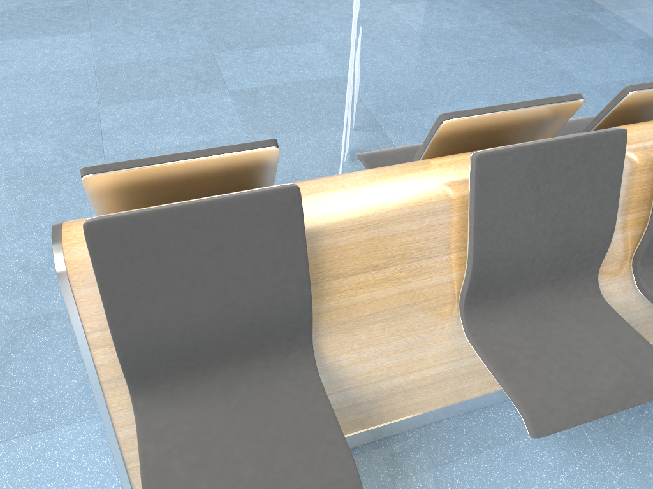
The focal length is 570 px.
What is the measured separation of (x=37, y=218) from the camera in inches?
99.0

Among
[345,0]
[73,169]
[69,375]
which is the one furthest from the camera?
[345,0]

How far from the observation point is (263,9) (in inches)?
167

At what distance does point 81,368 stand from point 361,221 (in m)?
1.17

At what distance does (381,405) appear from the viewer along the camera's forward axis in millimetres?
1789

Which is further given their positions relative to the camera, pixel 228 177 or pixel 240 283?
pixel 228 177

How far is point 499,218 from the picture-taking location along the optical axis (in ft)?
5.11

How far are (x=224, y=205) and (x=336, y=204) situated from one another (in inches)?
12.6

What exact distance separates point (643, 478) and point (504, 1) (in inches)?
154

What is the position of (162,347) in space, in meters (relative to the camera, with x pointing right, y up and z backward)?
(-0.40, -0.25, -1.39)

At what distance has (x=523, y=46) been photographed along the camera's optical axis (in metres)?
4.00

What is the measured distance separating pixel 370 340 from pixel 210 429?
520 millimetres

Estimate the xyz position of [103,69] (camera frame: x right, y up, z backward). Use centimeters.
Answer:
(-138, 109, -350)

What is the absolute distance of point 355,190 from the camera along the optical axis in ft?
4.95

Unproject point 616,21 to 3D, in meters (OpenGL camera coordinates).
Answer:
(2.25, 1.74, -4.40)

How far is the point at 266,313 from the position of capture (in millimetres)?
1436

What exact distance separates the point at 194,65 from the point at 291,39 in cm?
74

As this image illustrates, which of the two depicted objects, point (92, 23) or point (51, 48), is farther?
point (92, 23)

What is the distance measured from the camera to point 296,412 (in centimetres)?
147

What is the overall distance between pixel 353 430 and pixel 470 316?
0.52 metres

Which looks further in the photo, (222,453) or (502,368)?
(502,368)

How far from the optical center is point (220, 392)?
1.50 m

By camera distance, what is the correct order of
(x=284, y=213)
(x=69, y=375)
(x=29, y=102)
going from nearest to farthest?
(x=284, y=213) < (x=69, y=375) < (x=29, y=102)
